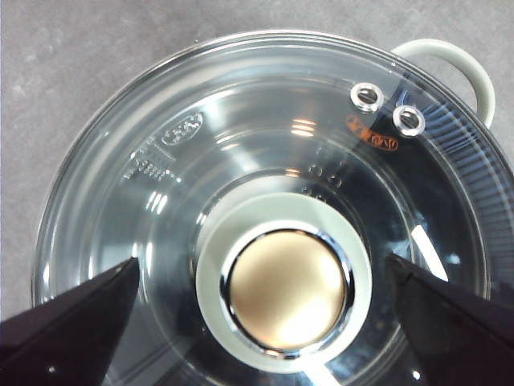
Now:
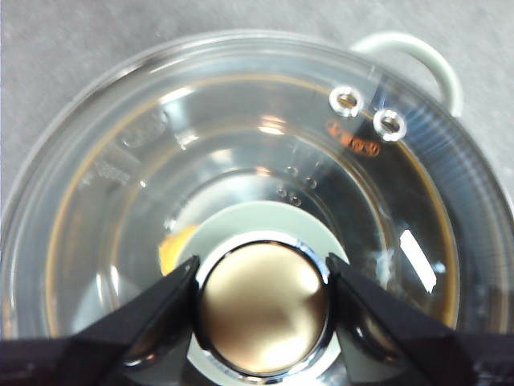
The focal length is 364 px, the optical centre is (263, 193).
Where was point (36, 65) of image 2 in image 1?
[83, 69]
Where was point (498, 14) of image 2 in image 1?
out of view
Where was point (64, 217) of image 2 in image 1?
[104, 208]
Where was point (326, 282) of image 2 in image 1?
moved
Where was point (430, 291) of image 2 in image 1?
hidden
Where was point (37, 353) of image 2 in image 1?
on the gripper
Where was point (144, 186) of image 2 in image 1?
[178, 182]
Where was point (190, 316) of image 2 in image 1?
moved
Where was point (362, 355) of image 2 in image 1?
on the gripper
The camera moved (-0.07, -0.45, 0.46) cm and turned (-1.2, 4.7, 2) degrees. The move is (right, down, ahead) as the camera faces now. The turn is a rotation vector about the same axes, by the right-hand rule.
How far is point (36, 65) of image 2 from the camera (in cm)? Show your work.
Match in image 1: (83, 69)
Lens distortion: small
Without the rotation = (83, 69) rotated by (1.2, -4.7, -2) degrees = (38, 62)
Disparity in y = 62 - 65 = -3 px, too small to triangulate
Estimated depth ≈ 32.4 cm
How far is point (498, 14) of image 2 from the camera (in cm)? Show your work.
Match in image 1: out of view, so can't triangulate
Estimated depth ≈ 34.3 cm
